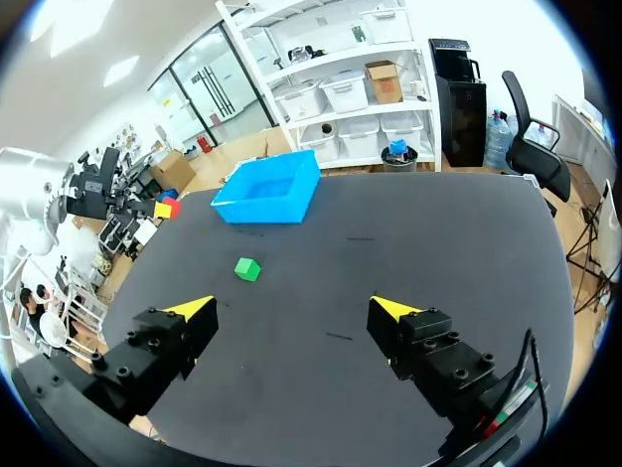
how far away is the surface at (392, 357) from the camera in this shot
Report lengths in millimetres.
77 mm

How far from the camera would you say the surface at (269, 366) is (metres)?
0.250 m

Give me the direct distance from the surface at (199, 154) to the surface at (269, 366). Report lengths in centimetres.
489.1 cm

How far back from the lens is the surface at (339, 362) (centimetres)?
22.9 cm

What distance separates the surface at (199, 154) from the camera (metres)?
4.006 m

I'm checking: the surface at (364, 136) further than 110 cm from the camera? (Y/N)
Y

